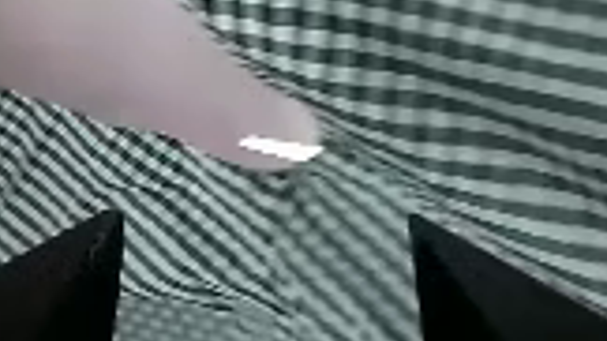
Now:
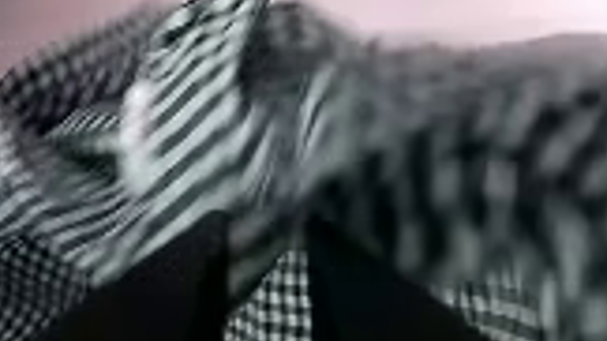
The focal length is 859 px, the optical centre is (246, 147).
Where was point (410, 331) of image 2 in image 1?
on the gripper
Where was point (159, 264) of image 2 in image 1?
on the gripper
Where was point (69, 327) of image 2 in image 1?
on the gripper
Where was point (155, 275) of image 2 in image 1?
on the gripper
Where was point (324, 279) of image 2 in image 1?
on the gripper
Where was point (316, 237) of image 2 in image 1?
on the gripper
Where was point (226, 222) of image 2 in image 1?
on the gripper
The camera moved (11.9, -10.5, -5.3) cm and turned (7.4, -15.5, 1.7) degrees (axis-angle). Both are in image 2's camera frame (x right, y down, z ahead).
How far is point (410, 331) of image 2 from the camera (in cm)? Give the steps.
Same point in image 1: it moves with the camera, so can't triangulate
Estimated depth: about 9.9 cm
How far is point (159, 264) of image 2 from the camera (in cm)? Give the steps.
Same point in image 1: it moves with the camera, so can't triangulate
Estimated depth: about 12.3 cm
